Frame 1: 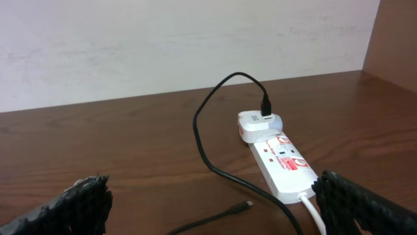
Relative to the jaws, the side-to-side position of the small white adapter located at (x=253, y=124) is 3.0 in right.
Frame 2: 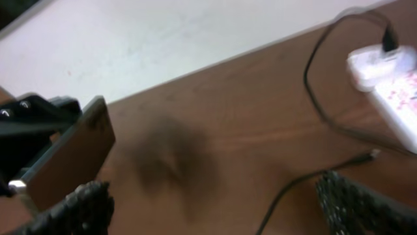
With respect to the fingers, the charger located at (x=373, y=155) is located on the right.
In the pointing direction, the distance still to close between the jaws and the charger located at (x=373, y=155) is 5.9 in.
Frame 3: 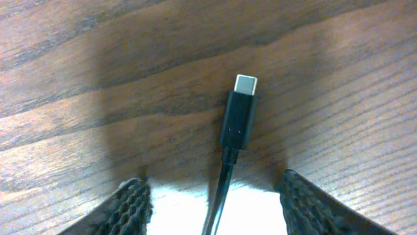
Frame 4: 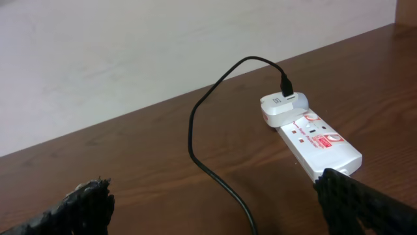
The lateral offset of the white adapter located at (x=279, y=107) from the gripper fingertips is 4.3 in right.
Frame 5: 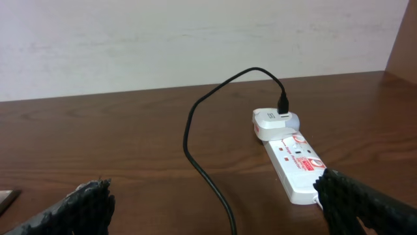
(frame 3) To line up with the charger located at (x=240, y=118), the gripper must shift right.
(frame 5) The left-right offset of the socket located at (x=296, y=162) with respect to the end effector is 5.0 in right.
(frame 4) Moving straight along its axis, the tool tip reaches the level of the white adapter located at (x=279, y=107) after 9.0 in.
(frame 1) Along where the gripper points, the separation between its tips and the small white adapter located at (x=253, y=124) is 9.3 in.
